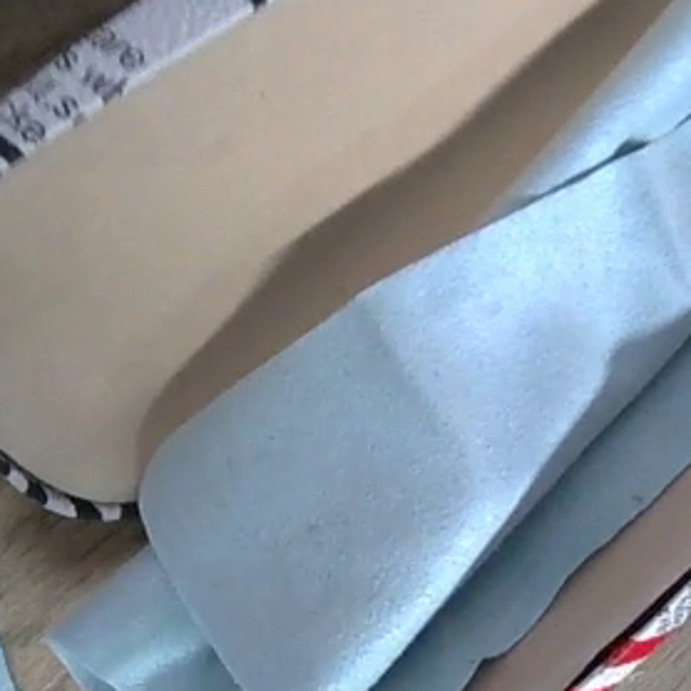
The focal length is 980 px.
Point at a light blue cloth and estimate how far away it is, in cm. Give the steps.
Position in the image: (381, 505)
Edge pixels: (375, 286), (610, 536)
Size in pixels = sqrt((610 - 375)**2 + (536 - 286)**2) = 343 px
Real size ~ 4.9 cm
Depth = focal length * real size / size in pixels = 980 * 4.9 / 343 = 14.0 cm
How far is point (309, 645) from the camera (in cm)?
11.8
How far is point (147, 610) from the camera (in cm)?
12.3
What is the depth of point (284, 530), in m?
0.126
